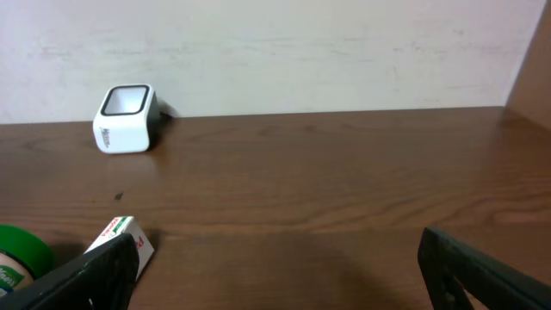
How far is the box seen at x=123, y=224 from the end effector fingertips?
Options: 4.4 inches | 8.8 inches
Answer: 8.8 inches
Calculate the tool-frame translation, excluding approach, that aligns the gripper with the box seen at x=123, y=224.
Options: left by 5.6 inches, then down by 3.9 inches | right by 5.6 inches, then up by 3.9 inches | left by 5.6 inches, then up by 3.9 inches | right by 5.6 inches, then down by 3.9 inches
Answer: left by 5.6 inches, then down by 3.9 inches
